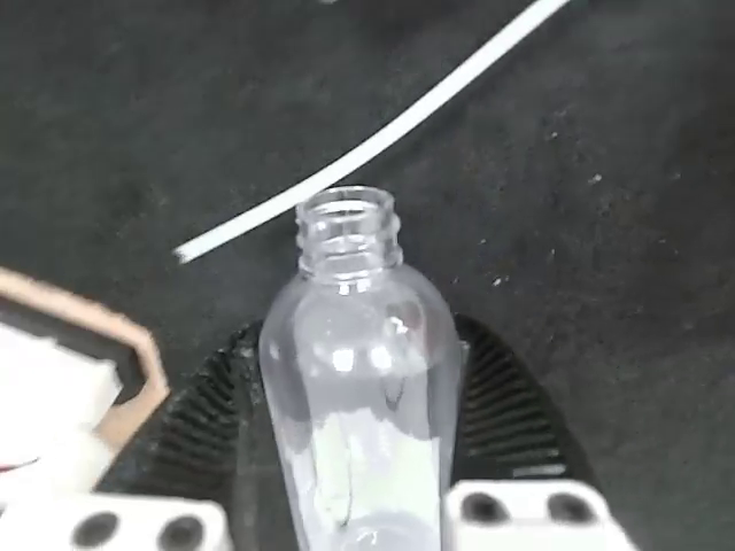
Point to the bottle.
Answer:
(356, 390)

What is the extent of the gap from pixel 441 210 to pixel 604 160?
1.45 inches

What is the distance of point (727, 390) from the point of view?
0.470 feet

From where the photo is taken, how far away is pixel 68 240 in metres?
0.12

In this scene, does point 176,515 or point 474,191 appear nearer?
point 176,515

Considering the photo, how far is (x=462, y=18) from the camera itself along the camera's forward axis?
102mm

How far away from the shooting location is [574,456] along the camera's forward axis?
0.285 ft

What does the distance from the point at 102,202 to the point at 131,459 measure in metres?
0.06

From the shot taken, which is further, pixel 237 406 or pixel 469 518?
pixel 237 406

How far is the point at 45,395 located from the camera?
13.9 cm

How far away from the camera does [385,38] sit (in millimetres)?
104

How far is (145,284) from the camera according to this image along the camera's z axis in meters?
0.13

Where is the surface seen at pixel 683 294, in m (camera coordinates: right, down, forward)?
(0.080, 0.006, 0.130)

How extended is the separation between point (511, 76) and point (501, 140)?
1.3 cm

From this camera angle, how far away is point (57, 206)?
0.12m

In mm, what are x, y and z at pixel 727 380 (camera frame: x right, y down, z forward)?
(100, 30, 142)

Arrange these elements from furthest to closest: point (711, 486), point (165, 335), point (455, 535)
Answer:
1. point (711, 486)
2. point (165, 335)
3. point (455, 535)
